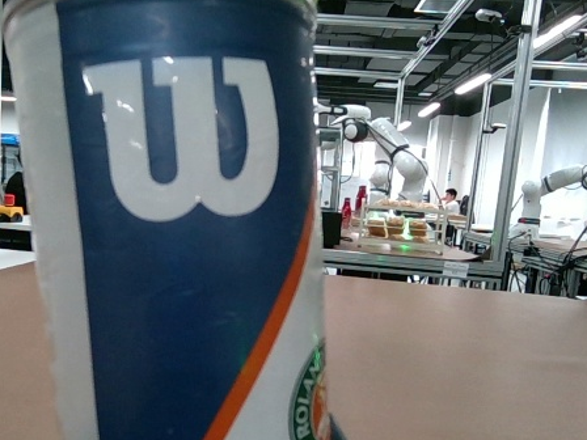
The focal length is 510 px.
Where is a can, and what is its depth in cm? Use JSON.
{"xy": [163, 70], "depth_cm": 8.9}
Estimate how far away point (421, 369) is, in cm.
54.4
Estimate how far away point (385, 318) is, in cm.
76.6
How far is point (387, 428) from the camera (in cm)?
39.7
